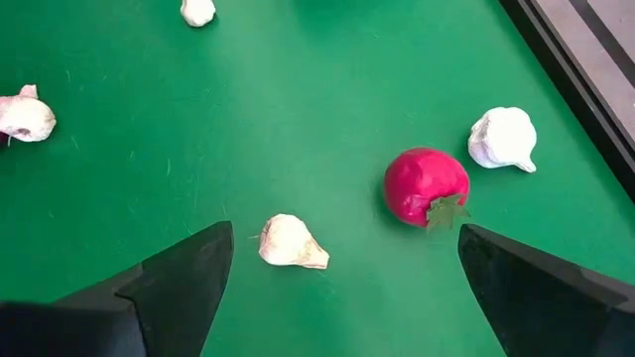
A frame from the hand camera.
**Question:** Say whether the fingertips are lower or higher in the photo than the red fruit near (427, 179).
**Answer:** Lower.

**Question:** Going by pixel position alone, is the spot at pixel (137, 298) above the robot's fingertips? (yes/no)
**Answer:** No.

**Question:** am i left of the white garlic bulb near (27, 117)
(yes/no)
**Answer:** No.

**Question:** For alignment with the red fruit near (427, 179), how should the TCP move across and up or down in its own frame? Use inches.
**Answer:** Right 2.9 in, down 1.2 in.

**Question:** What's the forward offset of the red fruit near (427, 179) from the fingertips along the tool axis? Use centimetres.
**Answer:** 13.7 cm.

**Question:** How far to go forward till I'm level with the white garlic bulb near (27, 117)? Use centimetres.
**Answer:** 20.5 cm.

